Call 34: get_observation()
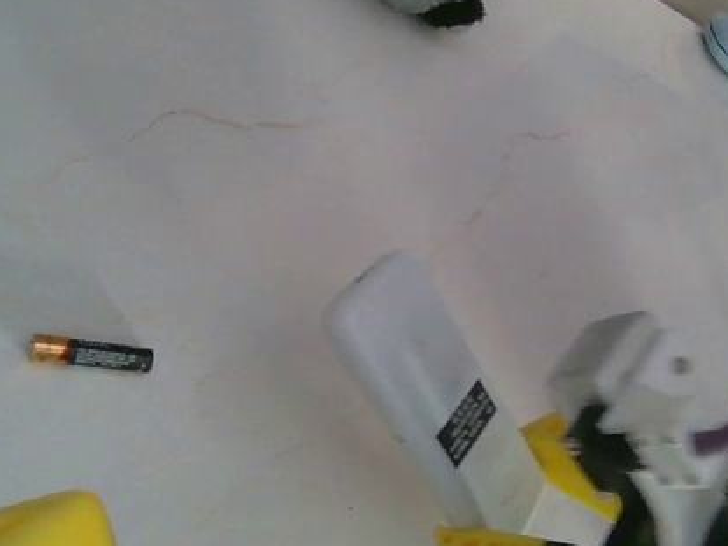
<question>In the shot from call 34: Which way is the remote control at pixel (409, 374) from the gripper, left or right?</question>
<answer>left</answer>
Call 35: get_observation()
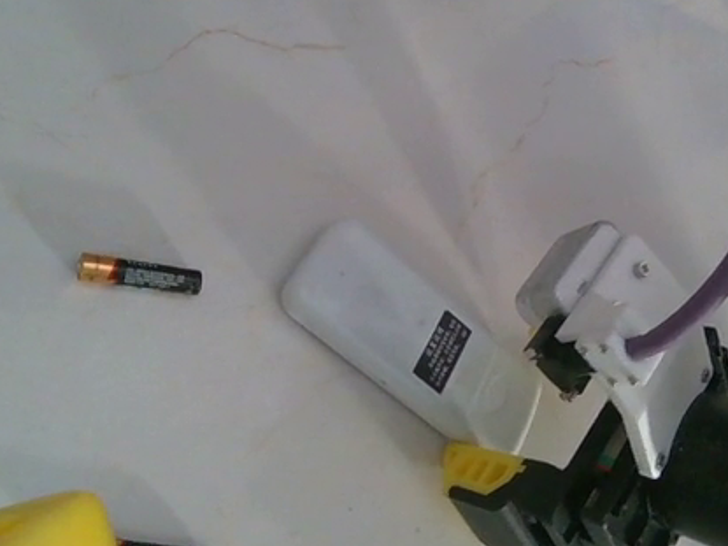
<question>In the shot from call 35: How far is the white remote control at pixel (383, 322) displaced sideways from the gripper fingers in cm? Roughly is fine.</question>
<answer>left 3</answer>
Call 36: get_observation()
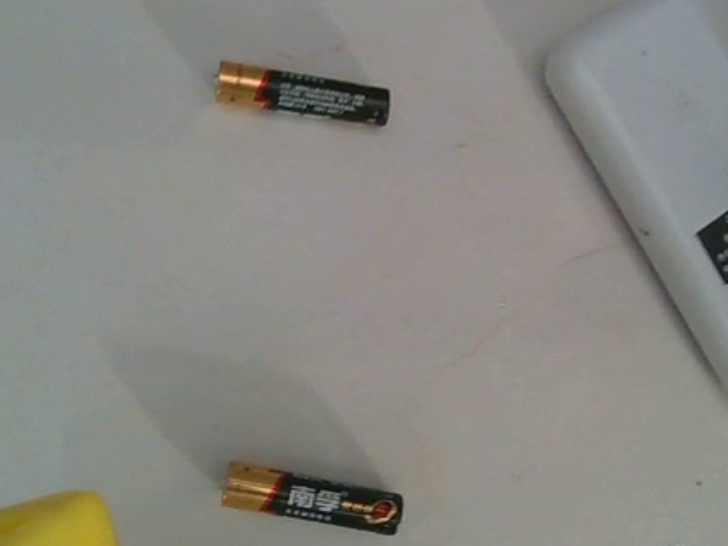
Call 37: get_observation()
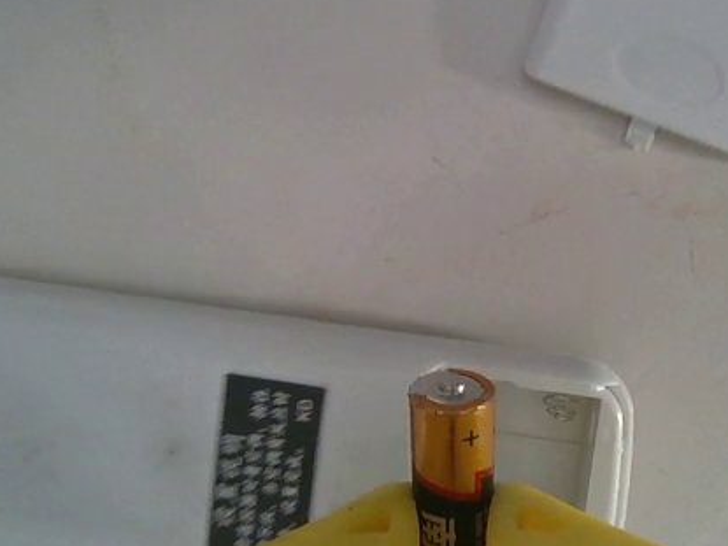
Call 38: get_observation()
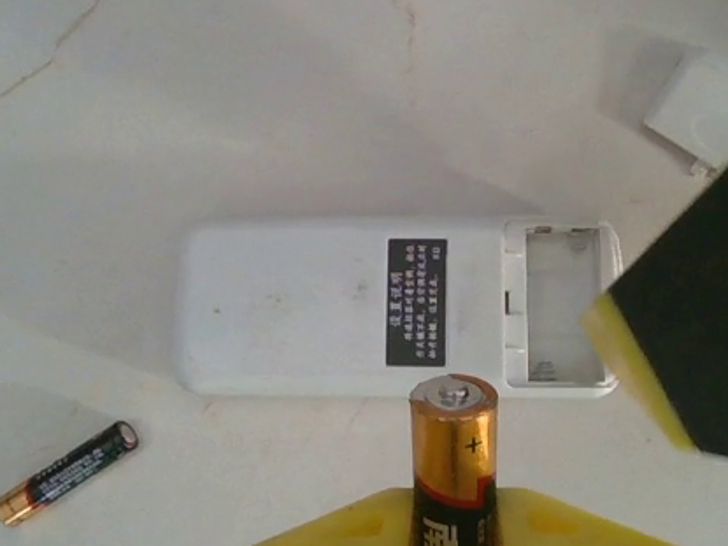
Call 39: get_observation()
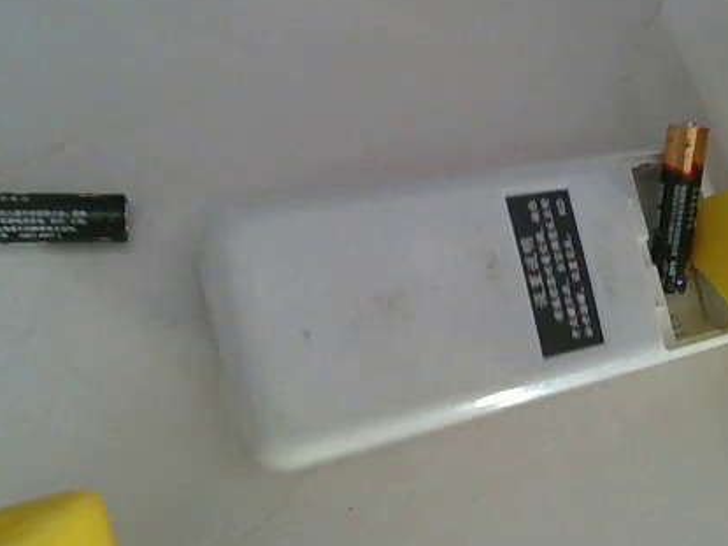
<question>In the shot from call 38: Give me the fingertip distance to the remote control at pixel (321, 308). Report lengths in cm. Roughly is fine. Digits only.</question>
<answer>11</answer>
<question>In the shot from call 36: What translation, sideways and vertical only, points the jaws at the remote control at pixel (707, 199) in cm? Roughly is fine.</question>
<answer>right 7 / up 1</answer>
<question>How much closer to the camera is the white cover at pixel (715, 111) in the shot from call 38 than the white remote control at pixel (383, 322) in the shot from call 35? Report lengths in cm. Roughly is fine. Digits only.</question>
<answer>8</answer>
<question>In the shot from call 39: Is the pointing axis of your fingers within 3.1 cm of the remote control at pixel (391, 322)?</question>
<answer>yes</answer>
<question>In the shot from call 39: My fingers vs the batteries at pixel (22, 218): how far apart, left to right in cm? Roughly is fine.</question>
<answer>left 8</answer>
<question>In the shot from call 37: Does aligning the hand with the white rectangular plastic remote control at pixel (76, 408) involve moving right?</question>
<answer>no</answer>
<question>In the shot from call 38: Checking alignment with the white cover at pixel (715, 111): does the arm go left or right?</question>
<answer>right</answer>
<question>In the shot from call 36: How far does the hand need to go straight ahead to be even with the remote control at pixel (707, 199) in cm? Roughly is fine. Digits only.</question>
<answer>11</answer>
